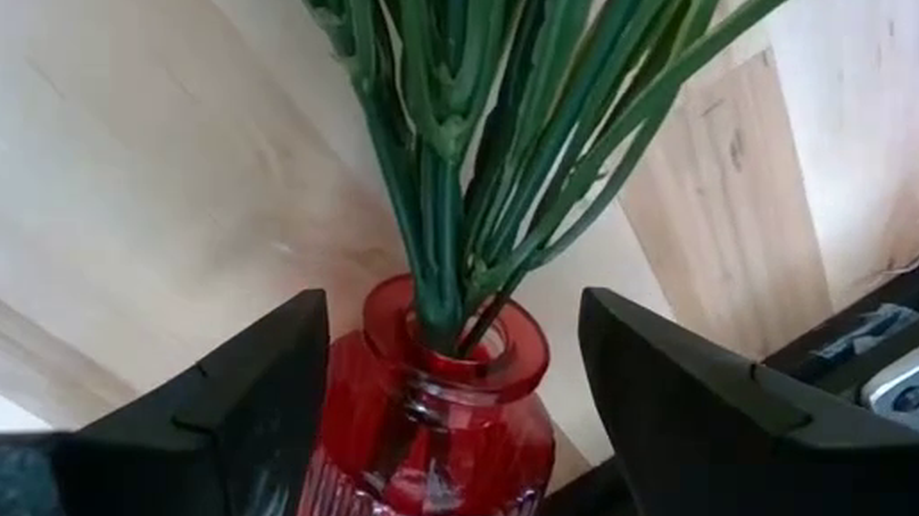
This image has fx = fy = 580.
In this image, how far are the gripper's fingertips from the red vase at [427, 411]? (in cm) Round it. Leave out the unit.
Answer:
2
